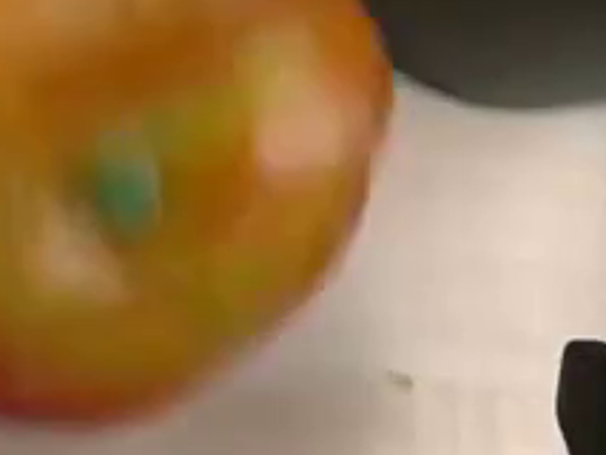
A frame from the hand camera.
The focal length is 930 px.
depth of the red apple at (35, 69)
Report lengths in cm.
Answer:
7.2 cm
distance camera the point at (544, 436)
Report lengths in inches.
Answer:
5.4 in
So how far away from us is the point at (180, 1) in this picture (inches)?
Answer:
2.9 in
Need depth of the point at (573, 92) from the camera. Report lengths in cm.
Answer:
13.3 cm
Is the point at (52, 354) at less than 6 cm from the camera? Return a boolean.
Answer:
false
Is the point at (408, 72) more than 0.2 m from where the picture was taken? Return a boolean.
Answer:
false
